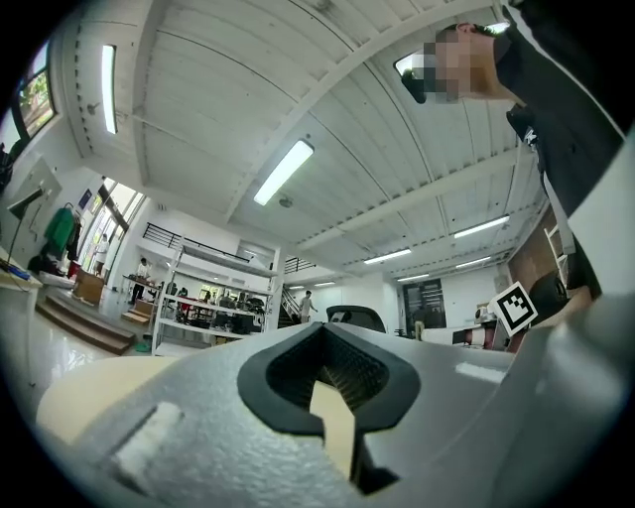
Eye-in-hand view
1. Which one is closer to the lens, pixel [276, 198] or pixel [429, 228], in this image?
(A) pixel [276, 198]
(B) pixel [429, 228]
A
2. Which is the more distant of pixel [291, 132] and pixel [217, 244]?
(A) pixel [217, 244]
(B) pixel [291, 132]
A
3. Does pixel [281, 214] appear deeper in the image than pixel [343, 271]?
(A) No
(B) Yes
A
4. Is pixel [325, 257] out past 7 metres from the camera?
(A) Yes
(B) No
B
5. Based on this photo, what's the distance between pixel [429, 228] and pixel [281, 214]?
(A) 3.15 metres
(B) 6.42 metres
A
